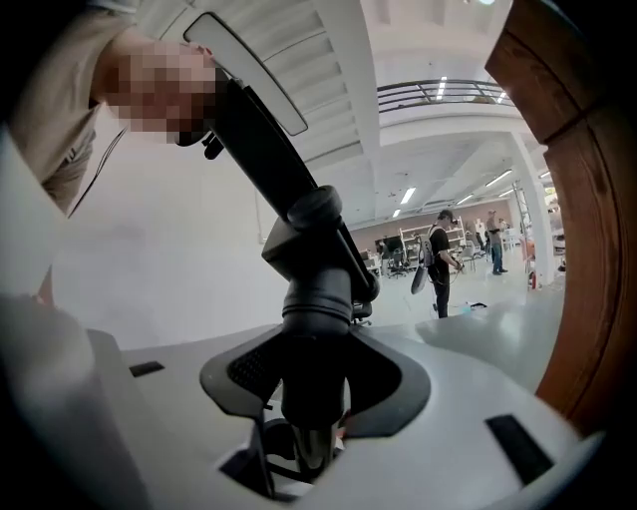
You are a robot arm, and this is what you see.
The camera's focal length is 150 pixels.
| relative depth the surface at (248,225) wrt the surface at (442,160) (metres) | -1.05 |
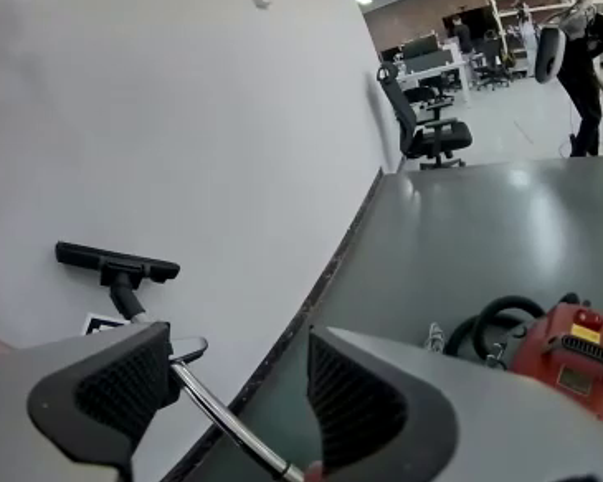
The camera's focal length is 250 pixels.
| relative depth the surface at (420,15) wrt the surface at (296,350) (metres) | 3.22 |
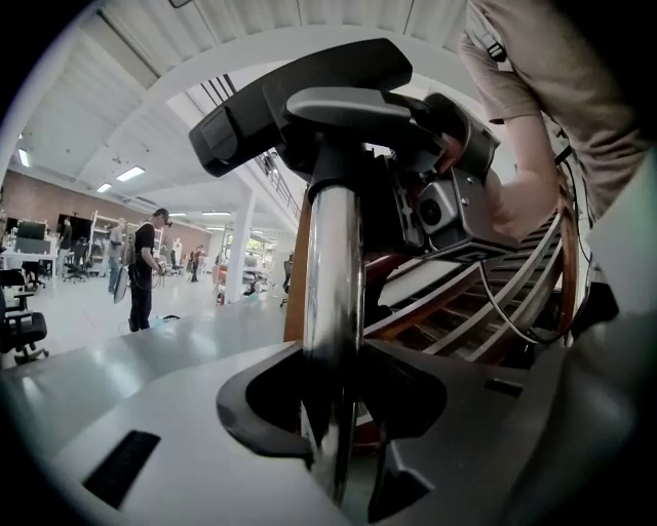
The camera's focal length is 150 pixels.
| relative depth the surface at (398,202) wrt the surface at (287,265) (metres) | -3.23 |
